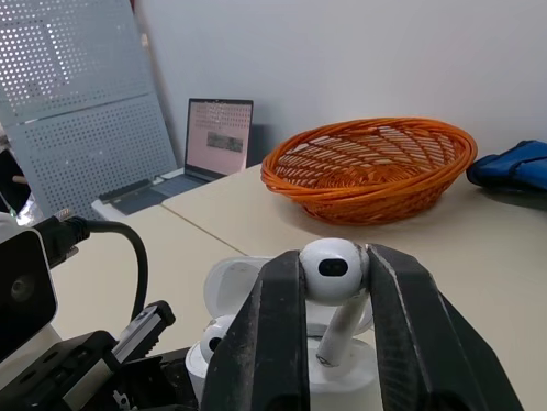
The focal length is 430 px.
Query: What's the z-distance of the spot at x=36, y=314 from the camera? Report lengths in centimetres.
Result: 15.4
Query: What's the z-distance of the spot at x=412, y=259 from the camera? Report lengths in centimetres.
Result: 8.5
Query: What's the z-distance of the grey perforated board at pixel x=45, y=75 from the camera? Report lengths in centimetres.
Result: 131.8
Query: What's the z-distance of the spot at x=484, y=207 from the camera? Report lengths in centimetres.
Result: 53.2
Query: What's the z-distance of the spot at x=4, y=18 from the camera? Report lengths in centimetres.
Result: 124.0
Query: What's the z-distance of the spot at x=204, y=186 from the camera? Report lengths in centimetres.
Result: 76.1
